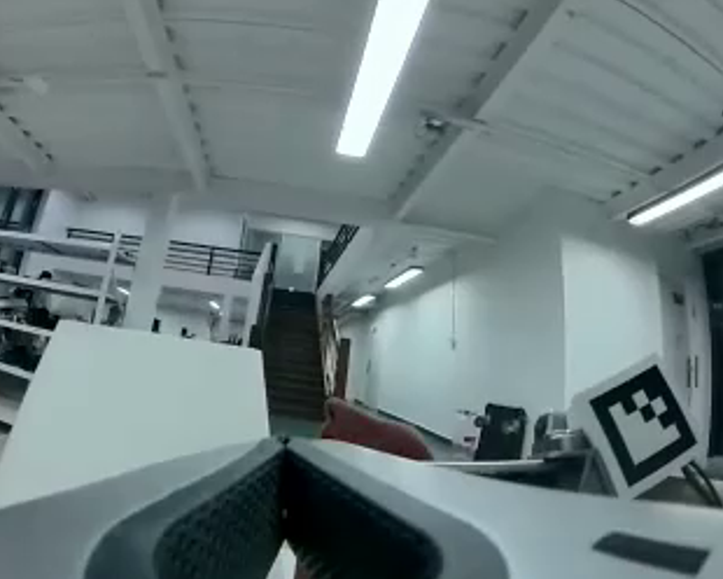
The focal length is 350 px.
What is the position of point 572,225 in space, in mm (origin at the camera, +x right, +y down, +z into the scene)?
(1924, -548, 3070)

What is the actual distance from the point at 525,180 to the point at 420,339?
8.953 ft

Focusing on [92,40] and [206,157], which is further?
[206,157]

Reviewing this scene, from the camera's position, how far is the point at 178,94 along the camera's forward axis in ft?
6.527

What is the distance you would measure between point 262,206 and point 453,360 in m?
2.855

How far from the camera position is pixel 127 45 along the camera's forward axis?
160.9 cm

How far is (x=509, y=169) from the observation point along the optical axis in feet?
9.661

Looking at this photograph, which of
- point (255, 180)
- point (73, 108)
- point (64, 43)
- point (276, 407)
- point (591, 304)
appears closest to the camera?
point (64, 43)

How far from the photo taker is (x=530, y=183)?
3.110 meters

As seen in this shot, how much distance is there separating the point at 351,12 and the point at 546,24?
98.8 centimetres

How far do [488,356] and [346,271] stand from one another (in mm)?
2205

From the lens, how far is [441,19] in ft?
5.319

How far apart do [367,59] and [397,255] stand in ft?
11.476

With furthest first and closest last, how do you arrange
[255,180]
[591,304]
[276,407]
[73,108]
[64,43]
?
[276,407]
[255,180]
[591,304]
[73,108]
[64,43]

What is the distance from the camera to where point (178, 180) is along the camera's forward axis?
313.8 cm

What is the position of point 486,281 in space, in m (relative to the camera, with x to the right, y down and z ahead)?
(1.378, -0.082, 3.929)

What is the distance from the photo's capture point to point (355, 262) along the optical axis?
4831mm

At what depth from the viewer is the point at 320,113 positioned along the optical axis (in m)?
2.399

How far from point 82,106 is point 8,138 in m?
1.010

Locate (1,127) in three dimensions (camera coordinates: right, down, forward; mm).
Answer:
(-3188, -1490, 1939)

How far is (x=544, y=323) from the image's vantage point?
3.052 meters

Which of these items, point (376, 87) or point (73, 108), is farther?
point (73, 108)

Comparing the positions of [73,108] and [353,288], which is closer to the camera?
[73,108]
